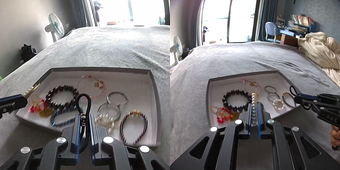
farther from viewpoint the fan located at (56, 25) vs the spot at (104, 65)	the fan located at (56, 25)
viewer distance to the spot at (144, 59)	14.1 in
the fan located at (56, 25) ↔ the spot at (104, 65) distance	60.7 in
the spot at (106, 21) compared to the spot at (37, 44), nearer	the spot at (37, 44)
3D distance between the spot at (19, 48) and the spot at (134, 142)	66.1 in
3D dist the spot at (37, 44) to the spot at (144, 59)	66.2 in
